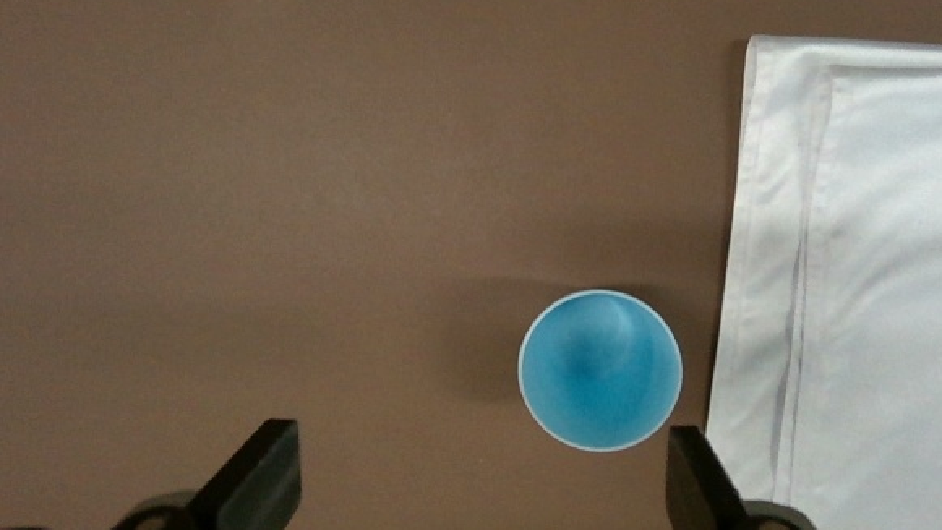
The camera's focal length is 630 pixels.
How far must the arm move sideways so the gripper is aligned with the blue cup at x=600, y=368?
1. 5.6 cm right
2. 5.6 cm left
1
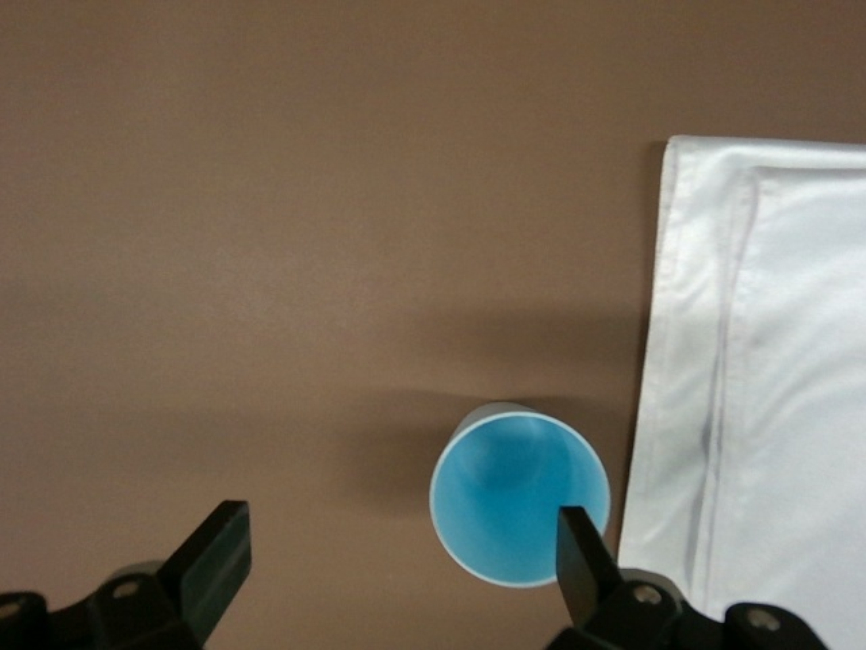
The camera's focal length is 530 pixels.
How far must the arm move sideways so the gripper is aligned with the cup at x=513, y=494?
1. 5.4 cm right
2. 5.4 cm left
1
